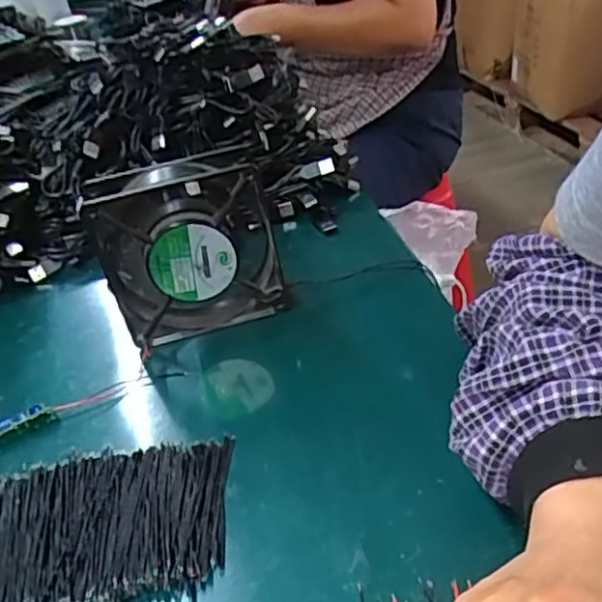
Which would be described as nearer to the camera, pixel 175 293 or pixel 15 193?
pixel 175 293

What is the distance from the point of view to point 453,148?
120.2 centimetres

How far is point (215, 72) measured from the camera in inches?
24.91

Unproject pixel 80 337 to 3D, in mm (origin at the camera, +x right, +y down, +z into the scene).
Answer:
(-172, 30, 540)

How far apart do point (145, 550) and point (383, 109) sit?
3.050ft

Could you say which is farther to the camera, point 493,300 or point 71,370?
point 71,370

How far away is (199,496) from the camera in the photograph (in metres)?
0.37

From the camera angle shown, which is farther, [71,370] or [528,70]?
[528,70]

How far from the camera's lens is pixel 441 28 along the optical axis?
1107 mm

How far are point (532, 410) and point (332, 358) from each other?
199 millimetres

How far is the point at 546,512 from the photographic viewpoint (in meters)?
0.26

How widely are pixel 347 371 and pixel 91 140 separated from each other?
32.2cm

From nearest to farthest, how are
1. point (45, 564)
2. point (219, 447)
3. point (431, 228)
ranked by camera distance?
point (45, 564) → point (219, 447) → point (431, 228)

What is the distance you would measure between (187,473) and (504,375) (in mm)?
190

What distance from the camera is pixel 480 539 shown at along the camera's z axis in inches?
12.67

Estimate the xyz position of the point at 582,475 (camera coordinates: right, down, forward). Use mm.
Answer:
(114, 71, 261)

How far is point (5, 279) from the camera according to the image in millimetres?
597

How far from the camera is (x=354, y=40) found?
1.07m

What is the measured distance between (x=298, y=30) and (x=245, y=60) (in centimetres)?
37.8

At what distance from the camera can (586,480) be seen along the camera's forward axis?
0.847ft

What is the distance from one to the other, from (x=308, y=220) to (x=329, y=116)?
22.95 inches

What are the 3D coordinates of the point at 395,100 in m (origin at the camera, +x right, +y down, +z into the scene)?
(0.157, -0.324, 1.132)

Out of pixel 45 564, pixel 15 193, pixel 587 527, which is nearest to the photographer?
pixel 587 527
